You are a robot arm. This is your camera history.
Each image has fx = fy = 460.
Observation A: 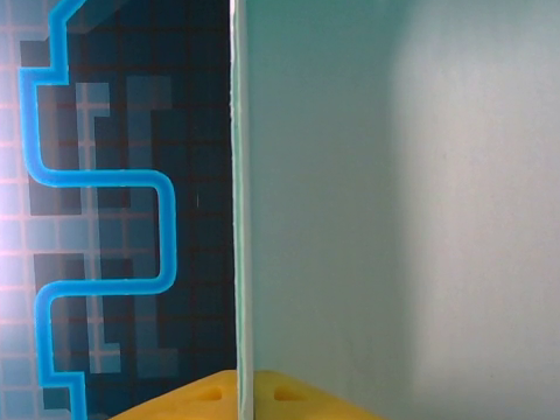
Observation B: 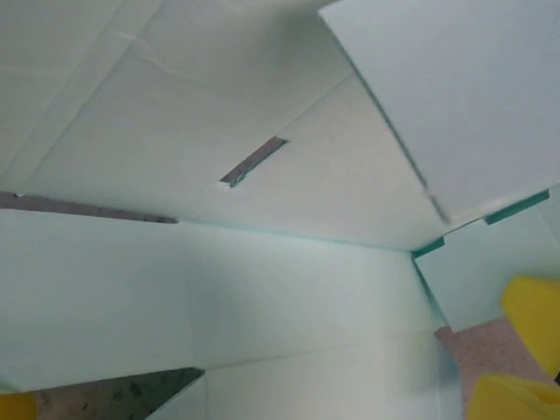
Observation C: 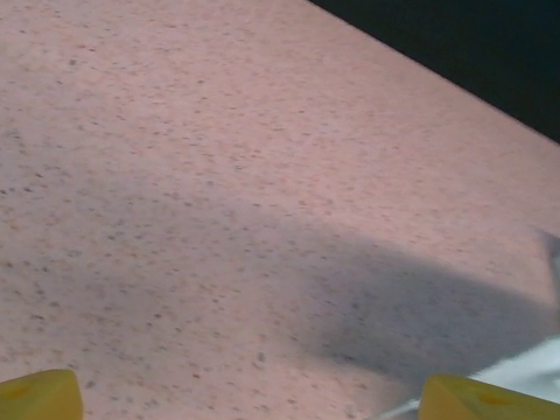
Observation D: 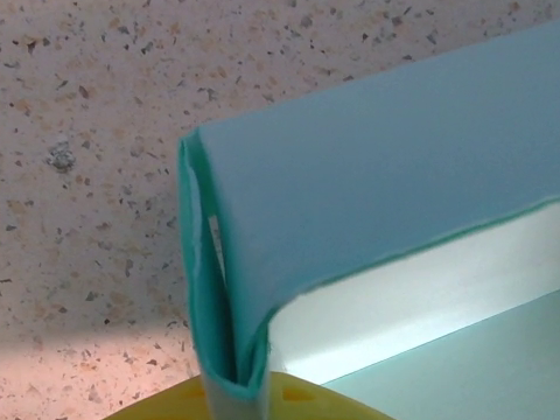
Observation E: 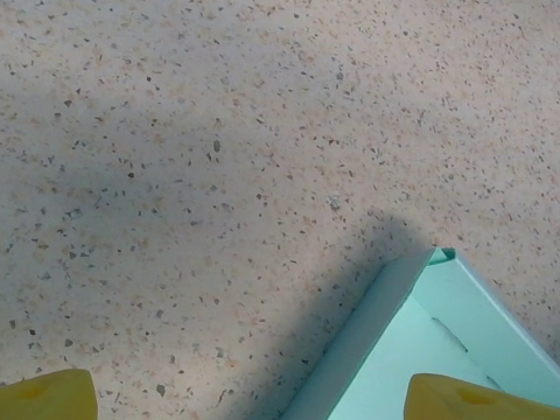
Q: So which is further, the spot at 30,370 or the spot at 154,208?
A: spot at 154,208
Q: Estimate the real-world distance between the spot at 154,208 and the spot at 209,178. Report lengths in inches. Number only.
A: 1.1
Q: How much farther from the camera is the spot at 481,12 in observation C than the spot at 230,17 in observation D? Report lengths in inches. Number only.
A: 14.6
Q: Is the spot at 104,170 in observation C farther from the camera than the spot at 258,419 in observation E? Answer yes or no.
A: yes
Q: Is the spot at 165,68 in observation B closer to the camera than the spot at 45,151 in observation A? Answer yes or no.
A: yes
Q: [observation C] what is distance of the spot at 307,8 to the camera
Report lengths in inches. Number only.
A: 19.7
